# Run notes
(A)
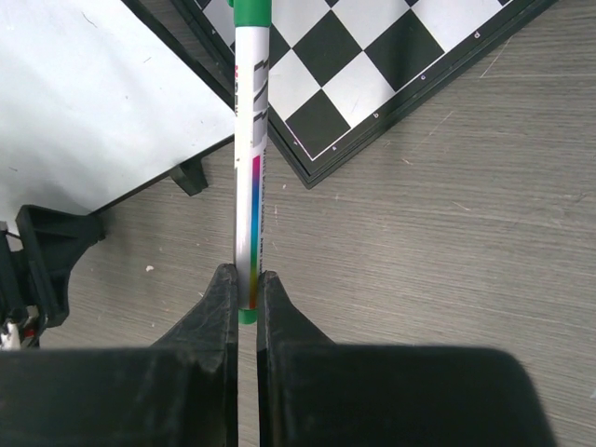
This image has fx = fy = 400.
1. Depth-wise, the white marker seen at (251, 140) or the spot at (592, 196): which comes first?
The white marker seen at (251, 140)
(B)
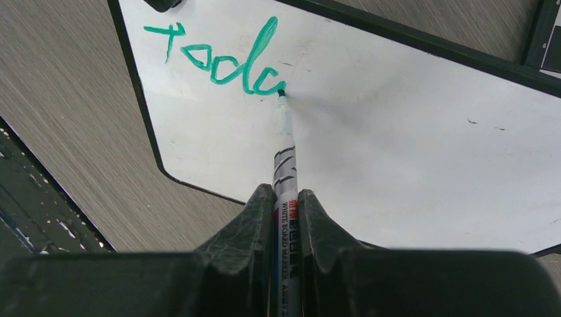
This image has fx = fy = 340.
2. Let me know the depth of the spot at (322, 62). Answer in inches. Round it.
6 in
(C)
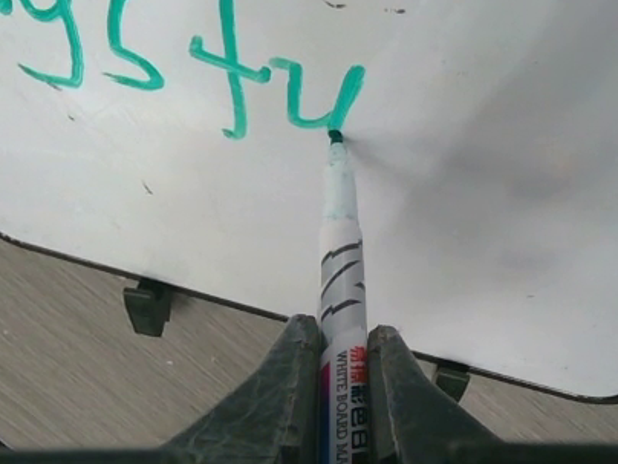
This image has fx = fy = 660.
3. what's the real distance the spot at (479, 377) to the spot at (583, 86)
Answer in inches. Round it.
8 in
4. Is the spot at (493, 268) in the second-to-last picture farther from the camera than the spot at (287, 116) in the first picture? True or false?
False
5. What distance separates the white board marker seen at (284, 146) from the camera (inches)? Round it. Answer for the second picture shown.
6 in
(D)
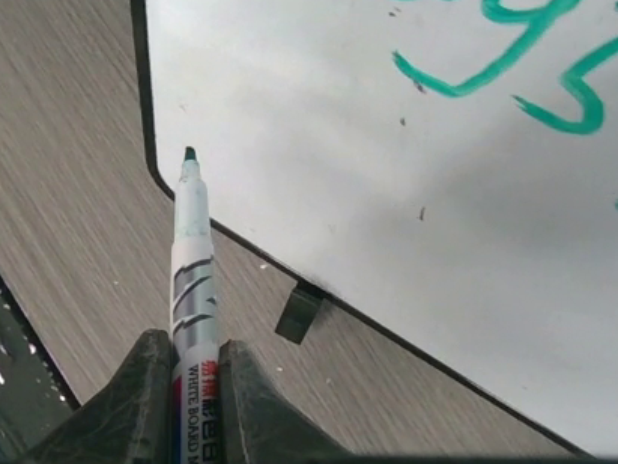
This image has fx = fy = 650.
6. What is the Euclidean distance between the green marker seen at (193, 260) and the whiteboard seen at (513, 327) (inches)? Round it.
5 in
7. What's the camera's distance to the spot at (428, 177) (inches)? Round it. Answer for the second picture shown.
8 in
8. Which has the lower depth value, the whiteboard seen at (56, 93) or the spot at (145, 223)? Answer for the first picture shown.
The whiteboard seen at (56, 93)
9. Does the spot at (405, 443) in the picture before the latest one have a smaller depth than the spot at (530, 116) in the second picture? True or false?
True
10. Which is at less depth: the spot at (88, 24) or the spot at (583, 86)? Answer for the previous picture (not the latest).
The spot at (583, 86)
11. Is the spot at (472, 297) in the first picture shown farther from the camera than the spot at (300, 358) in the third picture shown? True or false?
True
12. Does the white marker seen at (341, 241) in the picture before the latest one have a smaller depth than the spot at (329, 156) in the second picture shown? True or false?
True
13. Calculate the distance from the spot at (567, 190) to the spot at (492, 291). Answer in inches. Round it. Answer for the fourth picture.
2 in
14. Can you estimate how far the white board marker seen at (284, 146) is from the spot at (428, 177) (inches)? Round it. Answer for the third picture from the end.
4 in
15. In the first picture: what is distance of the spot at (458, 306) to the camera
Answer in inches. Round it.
12 in
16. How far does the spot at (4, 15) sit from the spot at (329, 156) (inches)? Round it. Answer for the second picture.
13 in
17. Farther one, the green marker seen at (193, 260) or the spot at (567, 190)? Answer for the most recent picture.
The spot at (567, 190)
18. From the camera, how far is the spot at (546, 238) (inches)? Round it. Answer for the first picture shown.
11 in
